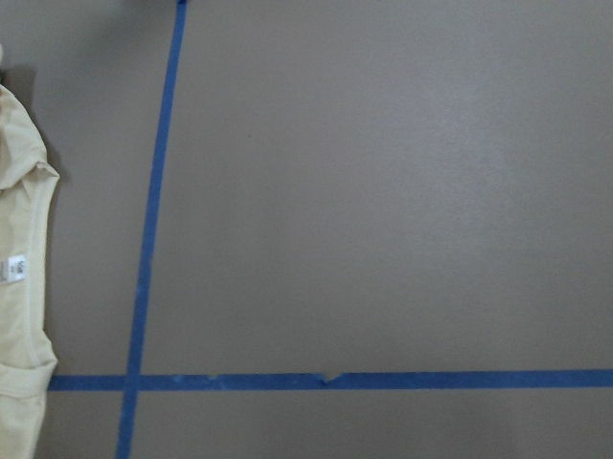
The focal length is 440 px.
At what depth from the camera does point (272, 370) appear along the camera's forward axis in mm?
283

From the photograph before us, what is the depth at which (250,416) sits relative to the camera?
27.2cm

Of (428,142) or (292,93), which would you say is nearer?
(428,142)

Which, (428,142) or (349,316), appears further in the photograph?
(428,142)

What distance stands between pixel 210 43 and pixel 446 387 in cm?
34.3

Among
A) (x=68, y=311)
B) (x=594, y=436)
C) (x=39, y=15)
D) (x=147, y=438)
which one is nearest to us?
(x=594, y=436)

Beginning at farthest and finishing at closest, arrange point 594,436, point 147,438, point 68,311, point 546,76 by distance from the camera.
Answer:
point 546,76 > point 68,311 > point 147,438 > point 594,436

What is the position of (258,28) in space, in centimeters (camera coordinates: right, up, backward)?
(-4.5, 18.2, -40.2)

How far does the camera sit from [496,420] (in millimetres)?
258

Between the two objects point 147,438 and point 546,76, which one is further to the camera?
point 546,76

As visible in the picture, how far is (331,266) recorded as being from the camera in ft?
1.005

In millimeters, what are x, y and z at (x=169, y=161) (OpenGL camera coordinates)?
(-112, 54, -359)

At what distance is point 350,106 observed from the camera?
1.168ft

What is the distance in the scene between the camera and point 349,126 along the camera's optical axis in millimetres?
349

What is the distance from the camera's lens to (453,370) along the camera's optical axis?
10.67 inches

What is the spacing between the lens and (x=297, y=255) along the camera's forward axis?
31.2 centimetres

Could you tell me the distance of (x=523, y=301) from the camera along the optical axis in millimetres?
281

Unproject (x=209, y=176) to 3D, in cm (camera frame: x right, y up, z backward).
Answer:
(-7.7, 4.1, -34.8)

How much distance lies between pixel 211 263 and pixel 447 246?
0.166 m

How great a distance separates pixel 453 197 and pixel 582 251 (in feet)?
0.290

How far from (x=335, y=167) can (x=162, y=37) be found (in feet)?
0.720

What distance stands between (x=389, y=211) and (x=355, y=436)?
0.149 m

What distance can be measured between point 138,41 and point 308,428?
36.8cm
